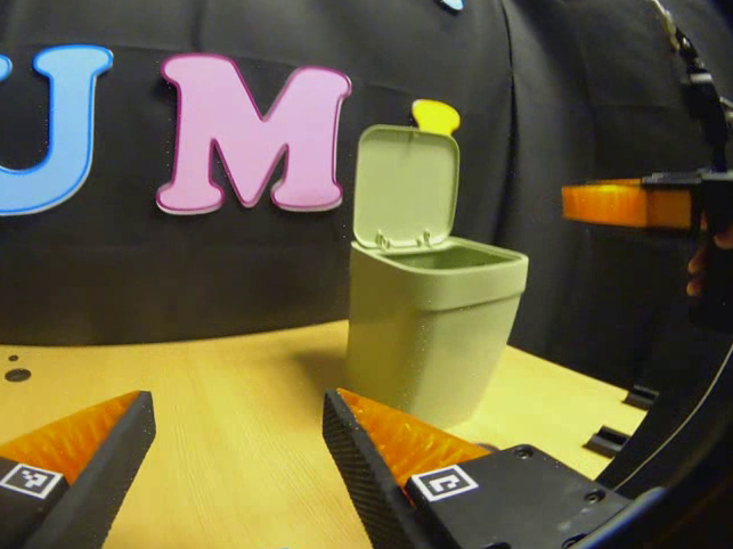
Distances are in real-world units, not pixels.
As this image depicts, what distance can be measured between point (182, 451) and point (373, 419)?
393 millimetres

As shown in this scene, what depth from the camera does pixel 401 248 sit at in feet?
1.931

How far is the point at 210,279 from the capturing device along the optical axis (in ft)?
2.004

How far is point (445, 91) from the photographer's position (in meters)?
0.782

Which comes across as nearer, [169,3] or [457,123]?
[169,3]

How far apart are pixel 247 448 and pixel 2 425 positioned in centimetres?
36.0

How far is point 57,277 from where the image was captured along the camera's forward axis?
44.7 cm

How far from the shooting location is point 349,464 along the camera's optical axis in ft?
0.359

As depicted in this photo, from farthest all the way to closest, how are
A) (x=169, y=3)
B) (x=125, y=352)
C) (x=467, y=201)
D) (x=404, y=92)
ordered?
(x=467, y=201), (x=404, y=92), (x=125, y=352), (x=169, y=3)

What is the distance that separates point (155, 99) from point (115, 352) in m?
0.533

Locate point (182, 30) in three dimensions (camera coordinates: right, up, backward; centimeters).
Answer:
(-25.3, 44.2, -40.0)

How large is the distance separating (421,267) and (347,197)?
0.209m

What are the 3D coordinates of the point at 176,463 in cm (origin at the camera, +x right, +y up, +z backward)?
(-20.5, -27.8, -35.5)

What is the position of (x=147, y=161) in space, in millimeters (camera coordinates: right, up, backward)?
(-326, 198, -457)

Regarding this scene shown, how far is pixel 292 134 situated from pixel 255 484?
60.1 cm

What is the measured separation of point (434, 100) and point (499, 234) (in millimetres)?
487

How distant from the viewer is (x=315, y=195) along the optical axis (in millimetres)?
641

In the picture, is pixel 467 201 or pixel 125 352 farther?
pixel 467 201

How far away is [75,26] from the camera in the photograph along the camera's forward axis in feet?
0.911

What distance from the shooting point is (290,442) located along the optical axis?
0.441m

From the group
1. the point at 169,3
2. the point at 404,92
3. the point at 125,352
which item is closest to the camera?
the point at 169,3

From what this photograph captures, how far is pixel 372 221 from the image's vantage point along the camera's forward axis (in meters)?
0.555

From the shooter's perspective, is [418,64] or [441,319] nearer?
[441,319]
